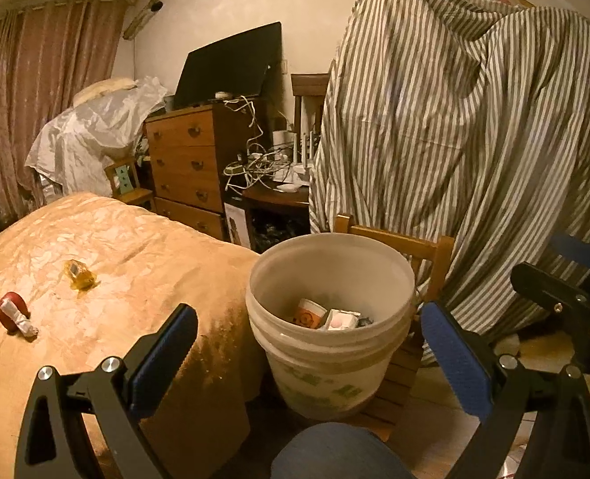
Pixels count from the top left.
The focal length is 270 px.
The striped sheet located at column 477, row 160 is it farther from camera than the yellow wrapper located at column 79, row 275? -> yep
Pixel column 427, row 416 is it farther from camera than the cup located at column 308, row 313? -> yep
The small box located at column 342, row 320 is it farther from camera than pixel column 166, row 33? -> nope
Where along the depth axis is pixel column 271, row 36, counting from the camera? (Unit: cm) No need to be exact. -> 123 centimeters
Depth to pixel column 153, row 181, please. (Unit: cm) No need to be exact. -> 179 centimeters
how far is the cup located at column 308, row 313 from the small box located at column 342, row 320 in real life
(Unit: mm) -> 64 millimeters
